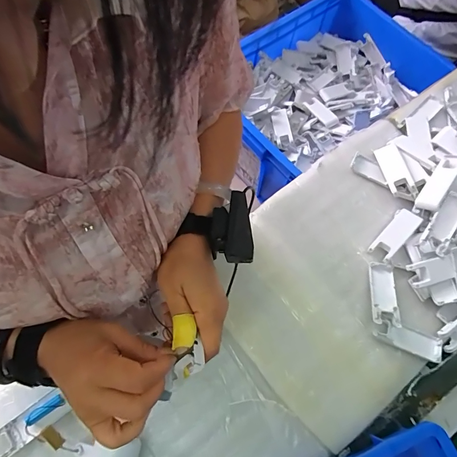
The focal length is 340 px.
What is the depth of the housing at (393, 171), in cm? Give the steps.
Endpoints: (386, 144), (412, 200)
Physical size ≈ 11.2 cm
Size in the image = sqrt((412 - 386)^2 + (200 - 144)^2) = 62 px
Distance from the camera = focal length * physical size / size in the image = 340 * 11.2 / 62 = 61.4 cm
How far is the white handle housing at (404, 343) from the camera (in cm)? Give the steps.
Endpoints: (373, 332), (442, 356)
Physical size ≈ 11.1 cm
Size in the image = sqrt((442 - 373)^2 + (356 - 332)^2) = 73 px
Distance from the camera = focal length * physical size / size in the image = 340 * 11.1 / 73 = 51.7 cm
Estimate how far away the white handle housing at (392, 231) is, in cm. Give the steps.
Endpoints: (419, 216), (384, 261)
Physical size ≈ 9.7 cm
Size in the image = sqrt((419 - 384)^2 + (261 - 216)^2) = 57 px
Distance from the camera = focal length * physical size / size in the image = 340 * 9.7 / 57 = 57.9 cm
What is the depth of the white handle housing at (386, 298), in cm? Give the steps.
Endpoints: (375, 262), (381, 324)
Physical size ≈ 9.9 cm
Size in the image = sqrt((381 - 375)^2 + (324 - 262)^2) = 62 px
Distance from the camera = focal length * physical size / size in the image = 340 * 9.9 / 62 = 54.3 cm
